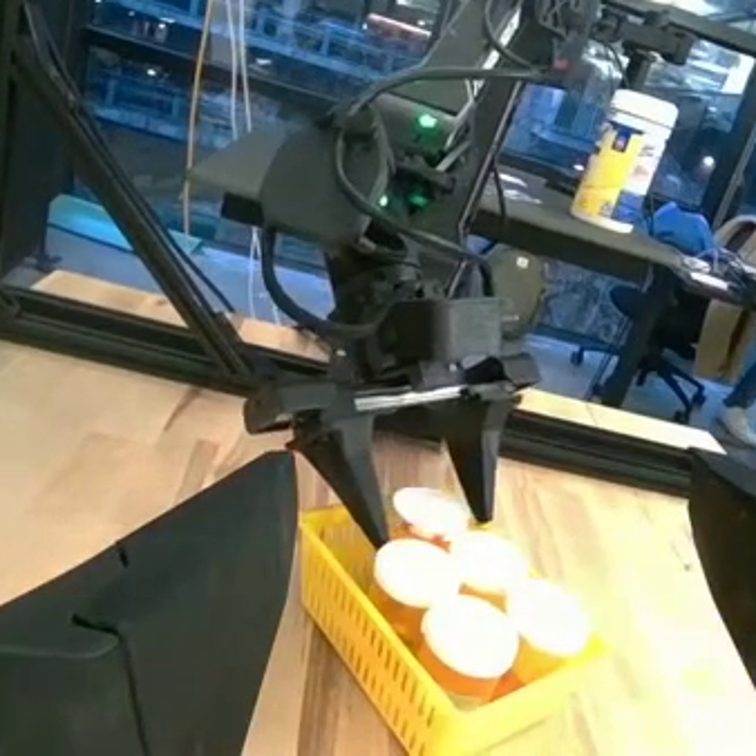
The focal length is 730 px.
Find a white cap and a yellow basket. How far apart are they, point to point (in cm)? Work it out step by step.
White cap: pixel (470, 634), depth ≈ 33.2 cm
Yellow basket: pixel (405, 701), depth ≈ 33.0 cm
Gap in the image plane ≈ 4.2 cm
Depth gap = 33.2 - 33.0 = 0.2 cm
Distance = √(gap in the image plane² + depth gap²) = √(4.2² + 0.2²) = 4.2 cm
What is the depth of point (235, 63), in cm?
325.3
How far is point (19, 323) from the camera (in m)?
0.590
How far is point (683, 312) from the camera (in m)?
3.287
